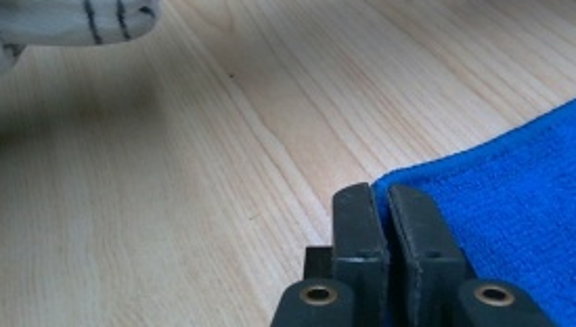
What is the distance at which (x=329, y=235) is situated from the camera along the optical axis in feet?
0.43

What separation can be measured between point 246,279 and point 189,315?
0.02 meters

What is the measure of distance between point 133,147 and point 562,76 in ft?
0.50

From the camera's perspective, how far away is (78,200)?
15.8 centimetres

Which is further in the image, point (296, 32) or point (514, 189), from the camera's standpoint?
point (296, 32)

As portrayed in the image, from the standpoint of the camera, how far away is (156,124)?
173mm

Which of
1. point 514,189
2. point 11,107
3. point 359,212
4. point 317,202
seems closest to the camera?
point 359,212

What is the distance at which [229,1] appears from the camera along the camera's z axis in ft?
0.70

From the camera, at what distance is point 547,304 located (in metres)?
0.09

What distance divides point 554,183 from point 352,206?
60 millimetres

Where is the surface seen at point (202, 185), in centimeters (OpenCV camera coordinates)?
(-2.7, 0.7, 15.2)

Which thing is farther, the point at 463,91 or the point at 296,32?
the point at 296,32

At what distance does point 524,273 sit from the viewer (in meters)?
0.10

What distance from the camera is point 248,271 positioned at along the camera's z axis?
12.9 centimetres

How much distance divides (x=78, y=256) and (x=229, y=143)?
0.06 meters

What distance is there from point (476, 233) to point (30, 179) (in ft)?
0.49

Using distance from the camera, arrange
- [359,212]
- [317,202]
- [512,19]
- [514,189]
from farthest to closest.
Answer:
[512,19]
[317,202]
[514,189]
[359,212]

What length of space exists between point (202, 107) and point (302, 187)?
2.15 inches

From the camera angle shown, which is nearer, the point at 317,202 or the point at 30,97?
the point at 317,202

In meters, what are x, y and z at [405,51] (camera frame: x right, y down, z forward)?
(0.045, -0.043, 0.172)

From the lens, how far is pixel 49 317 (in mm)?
133

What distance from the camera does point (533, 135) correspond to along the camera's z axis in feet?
0.45

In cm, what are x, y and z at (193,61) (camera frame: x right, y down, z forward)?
(-3.7, -4.0, 19.1)
